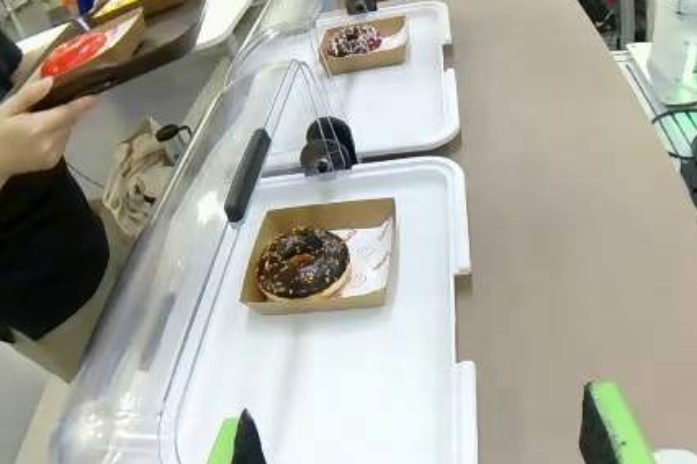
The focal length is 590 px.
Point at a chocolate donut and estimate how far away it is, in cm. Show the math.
Location: (303, 263)
Edge pixels: (257, 263), (349, 263)
Size in the image = 349 - 257 = 92 px
True size ≈ 9.2 cm
Depth = focal length × true size / size in the image = 590 × 9.2 / 92 = 59.0 cm
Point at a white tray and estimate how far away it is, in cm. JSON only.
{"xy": [357, 394], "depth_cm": 48.1}
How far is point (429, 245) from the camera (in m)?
0.585
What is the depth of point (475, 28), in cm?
94.1
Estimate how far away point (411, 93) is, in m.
0.806
